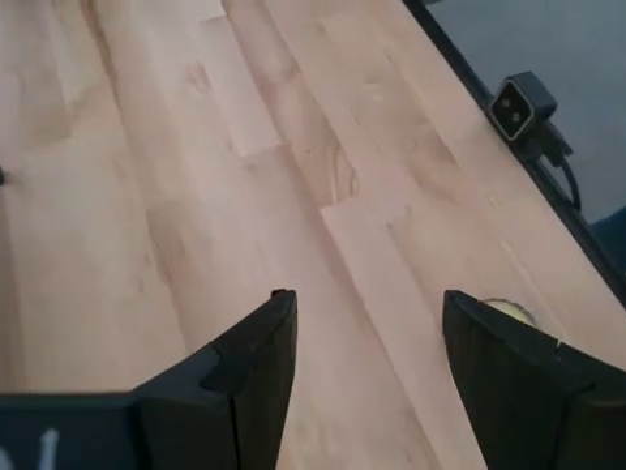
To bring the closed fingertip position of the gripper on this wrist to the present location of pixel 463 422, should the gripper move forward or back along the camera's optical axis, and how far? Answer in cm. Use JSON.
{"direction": "forward", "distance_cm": 19.2}

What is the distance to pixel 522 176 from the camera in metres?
0.39

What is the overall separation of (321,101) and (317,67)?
4.6cm

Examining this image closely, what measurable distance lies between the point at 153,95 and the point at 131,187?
0.11m

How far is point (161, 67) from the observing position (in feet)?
1.47

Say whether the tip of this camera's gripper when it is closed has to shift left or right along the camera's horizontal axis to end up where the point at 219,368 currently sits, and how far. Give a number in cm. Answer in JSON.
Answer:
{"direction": "left", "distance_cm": 3.0}

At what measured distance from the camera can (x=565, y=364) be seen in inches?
2.54

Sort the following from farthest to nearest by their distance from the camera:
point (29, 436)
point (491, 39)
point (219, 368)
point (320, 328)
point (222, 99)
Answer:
point (491, 39) > point (222, 99) > point (320, 328) > point (219, 368) > point (29, 436)

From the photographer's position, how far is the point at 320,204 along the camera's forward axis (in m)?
0.38

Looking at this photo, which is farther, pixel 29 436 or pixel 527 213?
pixel 527 213

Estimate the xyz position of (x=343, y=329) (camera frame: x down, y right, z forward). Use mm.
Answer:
(74, 24, 330)

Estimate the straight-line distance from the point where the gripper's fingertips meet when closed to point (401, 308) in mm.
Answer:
238

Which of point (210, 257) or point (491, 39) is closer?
point (210, 257)

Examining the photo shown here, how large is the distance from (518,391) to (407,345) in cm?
26.5

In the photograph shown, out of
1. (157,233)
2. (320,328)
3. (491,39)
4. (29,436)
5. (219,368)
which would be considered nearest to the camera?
(29,436)

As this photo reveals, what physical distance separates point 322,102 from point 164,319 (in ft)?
0.83

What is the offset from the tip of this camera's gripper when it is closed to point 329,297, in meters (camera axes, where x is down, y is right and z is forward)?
(0.030, -0.002, 0.232)

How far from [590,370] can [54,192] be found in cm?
42.6

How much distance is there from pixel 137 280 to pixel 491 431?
1.059ft

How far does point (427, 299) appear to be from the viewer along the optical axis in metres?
0.34

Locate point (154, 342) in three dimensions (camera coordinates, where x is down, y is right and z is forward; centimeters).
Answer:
(8.3, -12.1, 32.8)

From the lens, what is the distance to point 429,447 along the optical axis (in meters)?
0.29

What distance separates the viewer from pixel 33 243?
1.198ft

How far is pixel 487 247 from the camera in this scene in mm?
358

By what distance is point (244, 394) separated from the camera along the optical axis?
0.208ft

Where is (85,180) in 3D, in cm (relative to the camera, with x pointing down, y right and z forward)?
(-4.9, -20.5, 39.0)

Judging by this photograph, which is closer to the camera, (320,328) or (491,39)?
(320,328)
